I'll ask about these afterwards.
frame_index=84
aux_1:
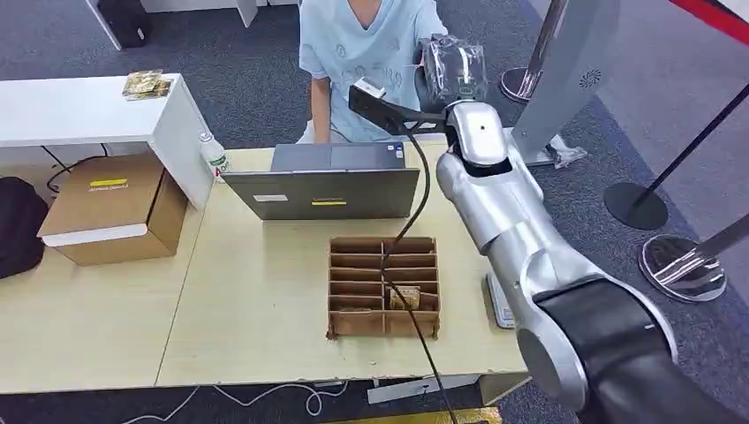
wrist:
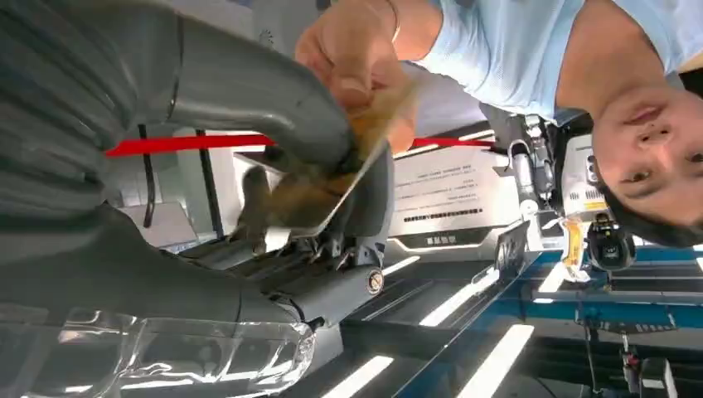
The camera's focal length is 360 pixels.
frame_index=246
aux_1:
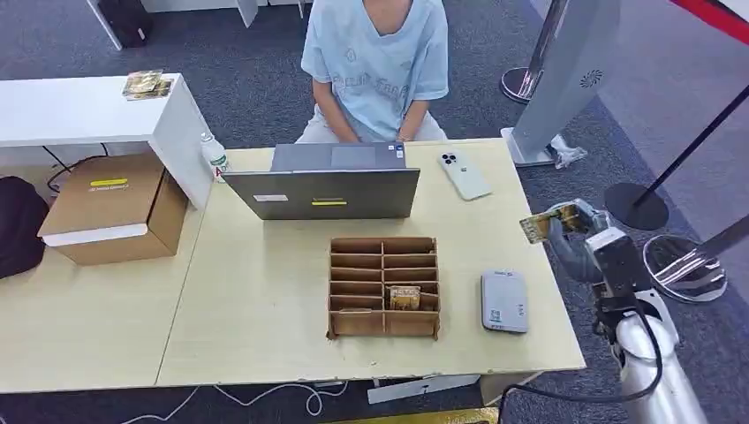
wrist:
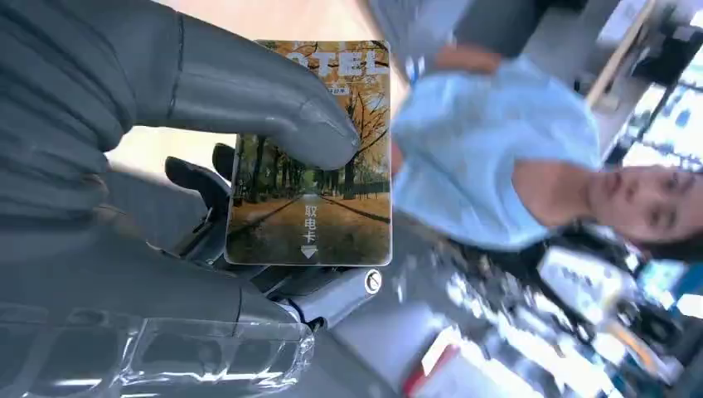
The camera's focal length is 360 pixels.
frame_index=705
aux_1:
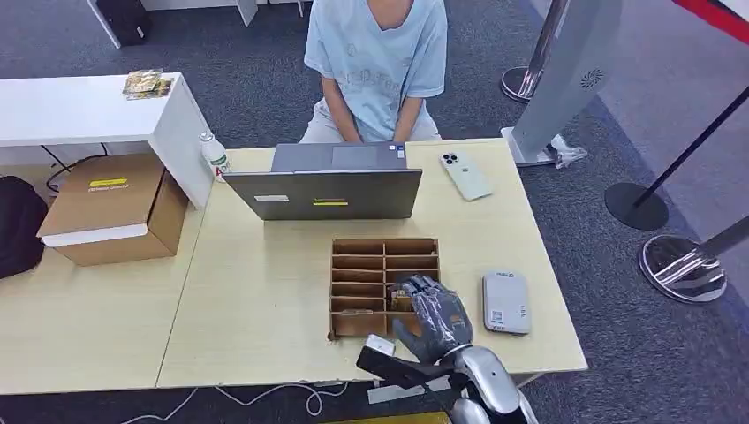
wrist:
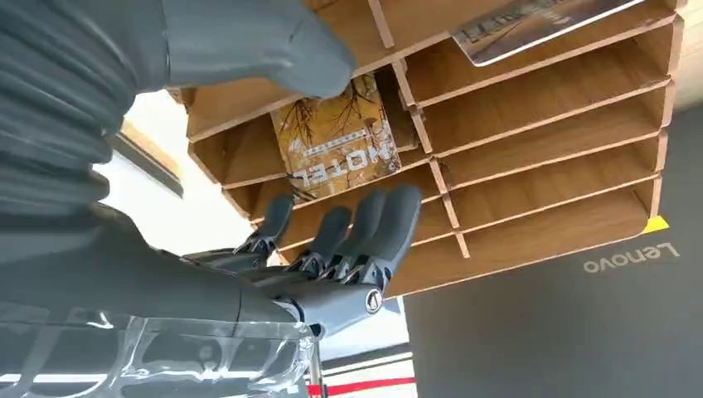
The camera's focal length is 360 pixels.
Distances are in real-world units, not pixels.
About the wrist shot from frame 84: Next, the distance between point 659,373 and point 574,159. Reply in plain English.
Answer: Just about 0.83 meters.
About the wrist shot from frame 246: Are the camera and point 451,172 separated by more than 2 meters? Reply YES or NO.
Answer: NO
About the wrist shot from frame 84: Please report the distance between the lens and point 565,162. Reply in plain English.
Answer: It's about 1.43 meters away.
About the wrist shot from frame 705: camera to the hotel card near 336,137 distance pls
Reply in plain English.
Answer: 0.16 meters or so.
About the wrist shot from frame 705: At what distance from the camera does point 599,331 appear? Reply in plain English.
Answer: The camera is 0.24 meters from point 599,331.
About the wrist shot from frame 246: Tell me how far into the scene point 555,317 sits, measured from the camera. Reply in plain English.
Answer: It's roughly 1.62 meters from the lens.
